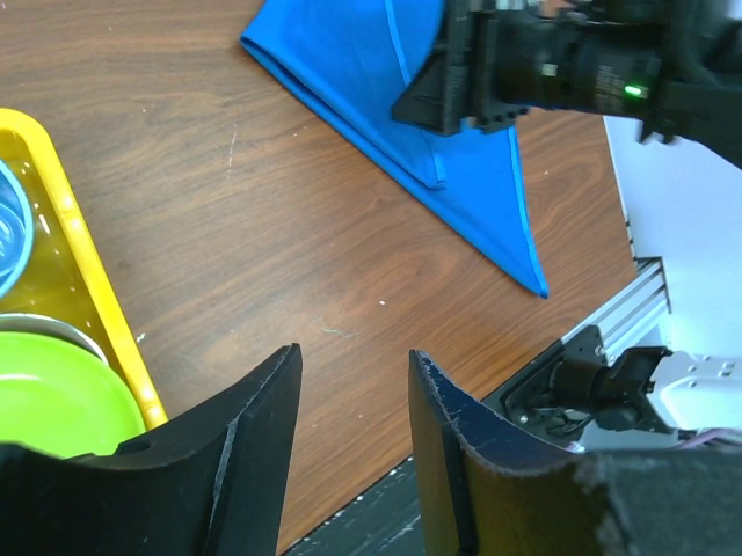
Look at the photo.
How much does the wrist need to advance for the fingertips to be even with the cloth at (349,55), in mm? Around 344 mm to go.
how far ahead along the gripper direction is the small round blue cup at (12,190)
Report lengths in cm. 8.2 cm forward.
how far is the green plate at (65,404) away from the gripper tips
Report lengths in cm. Estimated at 20.8 cm.
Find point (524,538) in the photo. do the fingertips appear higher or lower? The fingertips are higher in the photo.
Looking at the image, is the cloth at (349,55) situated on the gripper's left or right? left
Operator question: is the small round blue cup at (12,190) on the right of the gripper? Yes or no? No
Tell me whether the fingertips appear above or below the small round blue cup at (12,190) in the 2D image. The fingertips appear below the small round blue cup at (12,190) in the 2D image.
